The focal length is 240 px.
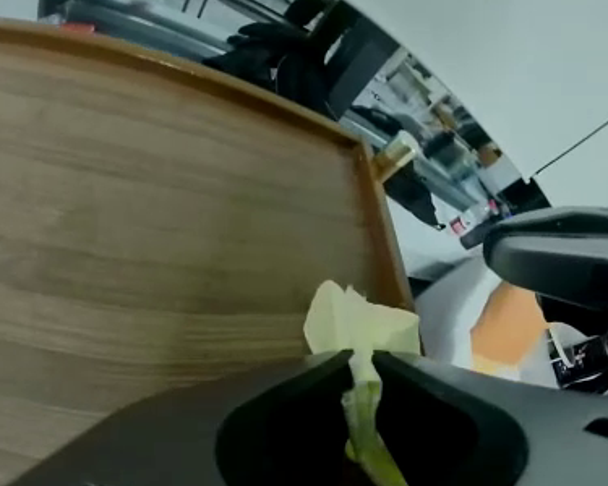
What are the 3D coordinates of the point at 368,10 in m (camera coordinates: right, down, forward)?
(0.113, -0.503, 0.391)

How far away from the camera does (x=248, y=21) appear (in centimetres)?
98.3

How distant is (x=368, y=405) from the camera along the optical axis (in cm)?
9.4

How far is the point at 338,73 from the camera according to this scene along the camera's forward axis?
0.588m

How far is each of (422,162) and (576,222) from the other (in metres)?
1.117

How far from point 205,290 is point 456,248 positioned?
103.2 cm

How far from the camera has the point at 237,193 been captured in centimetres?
14.1

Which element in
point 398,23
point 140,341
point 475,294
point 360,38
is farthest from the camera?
point 475,294

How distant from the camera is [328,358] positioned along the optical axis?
9.3 cm

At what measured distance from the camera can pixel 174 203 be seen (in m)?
0.121

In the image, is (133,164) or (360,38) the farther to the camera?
(360,38)

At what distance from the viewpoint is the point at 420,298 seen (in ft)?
3.111

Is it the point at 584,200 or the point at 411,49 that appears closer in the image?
the point at 411,49

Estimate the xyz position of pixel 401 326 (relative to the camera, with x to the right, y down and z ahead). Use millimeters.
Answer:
(48, 43, 113)

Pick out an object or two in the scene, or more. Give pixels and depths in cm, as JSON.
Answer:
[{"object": "yellow-green cloth", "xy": [357, 324], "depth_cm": 11.5}]

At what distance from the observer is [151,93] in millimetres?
138

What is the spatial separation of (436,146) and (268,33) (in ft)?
3.388
